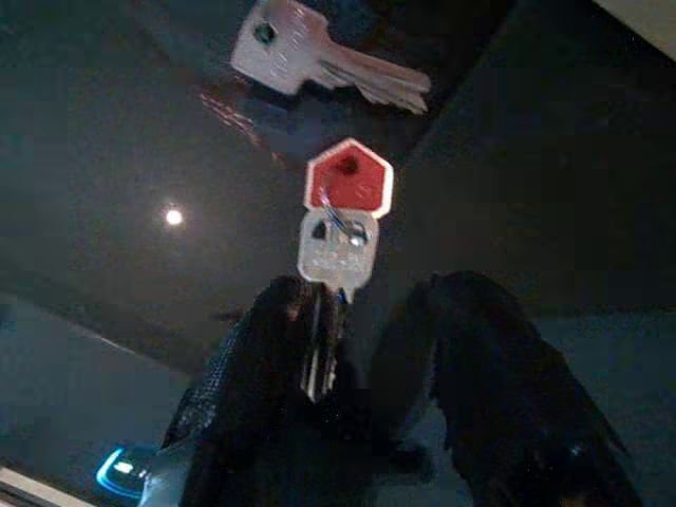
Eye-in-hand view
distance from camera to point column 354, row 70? About 0.119 m
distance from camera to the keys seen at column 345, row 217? About 0.110 m
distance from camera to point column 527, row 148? About 0.125 m
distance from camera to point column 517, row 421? About 0.064 m
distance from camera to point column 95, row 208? About 0.128 m
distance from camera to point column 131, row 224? About 0.127 m
